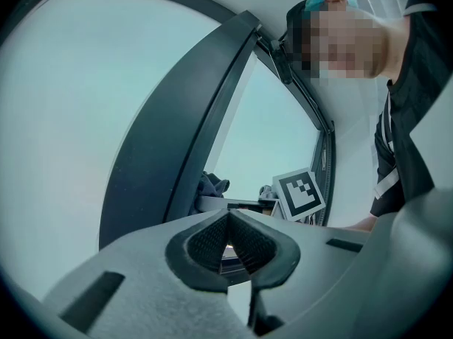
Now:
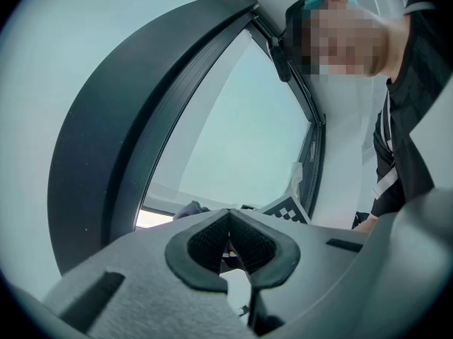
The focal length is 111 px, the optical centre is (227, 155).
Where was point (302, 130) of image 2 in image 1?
[311, 139]
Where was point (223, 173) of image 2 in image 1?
[241, 190]
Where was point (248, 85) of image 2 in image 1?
[258, 106]
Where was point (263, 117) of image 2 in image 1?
[274, 134]
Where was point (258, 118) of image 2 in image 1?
[270, 135]
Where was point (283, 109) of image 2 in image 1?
[292, 123]
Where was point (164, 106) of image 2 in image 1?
[196, 149]
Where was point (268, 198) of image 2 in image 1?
hidden
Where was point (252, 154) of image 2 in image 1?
[266, 170]
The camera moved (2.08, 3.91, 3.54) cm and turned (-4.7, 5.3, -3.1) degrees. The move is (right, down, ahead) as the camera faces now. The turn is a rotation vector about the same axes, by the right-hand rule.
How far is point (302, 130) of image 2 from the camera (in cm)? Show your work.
Match in image 1: (311, 139)
Lens distortion: too large to triangulate
Depth ≈ 69.2 cm
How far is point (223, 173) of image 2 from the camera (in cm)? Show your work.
Match in image 1: (241, 190)
Lens distortion: small
Without the rotation = (241, 190) rotated by (4.7, -5.3, 3.1) degrees = (229, 180)
Disparity in y = 180 − 173 = 7 px, too small to triangulate
Depth ≈ 41.3 cm
